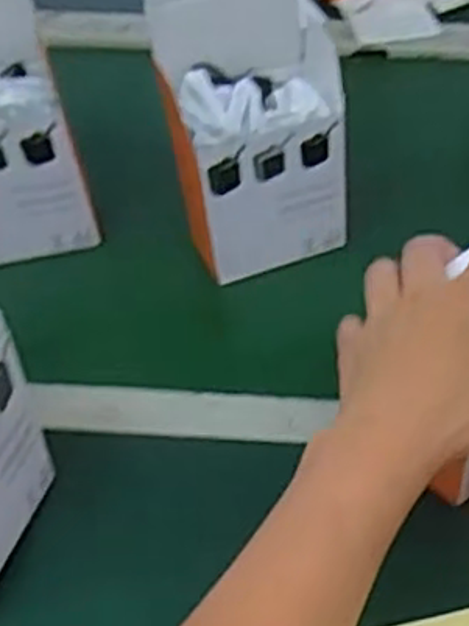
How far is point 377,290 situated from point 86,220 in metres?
0.302

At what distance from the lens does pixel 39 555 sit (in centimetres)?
53.2

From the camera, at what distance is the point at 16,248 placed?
68.6cm

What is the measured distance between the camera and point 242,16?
617mm

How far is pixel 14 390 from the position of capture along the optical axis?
501 millimetres

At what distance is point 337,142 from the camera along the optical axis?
624mm

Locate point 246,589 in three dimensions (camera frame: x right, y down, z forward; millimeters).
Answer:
(4, 100, 329)

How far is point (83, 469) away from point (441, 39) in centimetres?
49.9

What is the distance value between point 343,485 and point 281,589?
0.046 metres

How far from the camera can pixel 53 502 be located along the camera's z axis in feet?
1.806

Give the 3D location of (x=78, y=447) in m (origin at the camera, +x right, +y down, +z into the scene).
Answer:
(-0.093, 0.082, 0.567)

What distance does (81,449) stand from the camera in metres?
0.568

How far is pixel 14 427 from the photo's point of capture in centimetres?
50.5

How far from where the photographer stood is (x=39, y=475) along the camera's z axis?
0.540 metres

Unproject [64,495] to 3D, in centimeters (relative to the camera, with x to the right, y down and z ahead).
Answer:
(-10.0, 10.9, 55.5)
